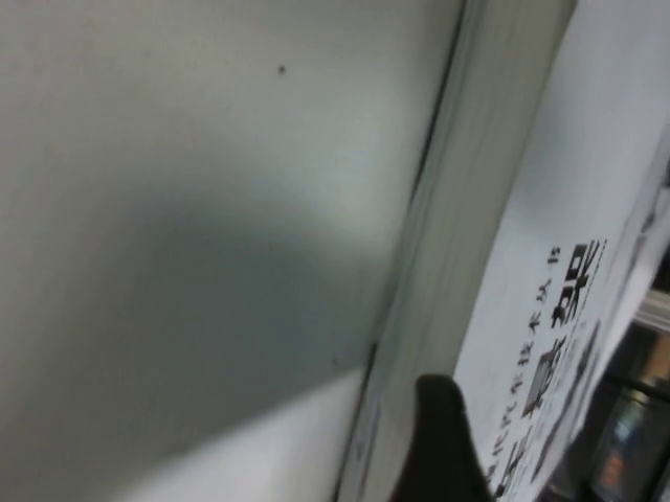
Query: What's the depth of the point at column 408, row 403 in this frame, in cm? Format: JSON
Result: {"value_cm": 14.6}
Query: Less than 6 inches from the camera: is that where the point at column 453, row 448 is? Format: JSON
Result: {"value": true}
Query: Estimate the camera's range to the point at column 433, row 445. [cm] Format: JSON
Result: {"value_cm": 8.5}
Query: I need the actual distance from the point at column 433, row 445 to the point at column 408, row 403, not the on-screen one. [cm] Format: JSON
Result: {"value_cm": 6.2}
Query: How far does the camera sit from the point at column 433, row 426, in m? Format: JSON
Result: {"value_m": 0.090}
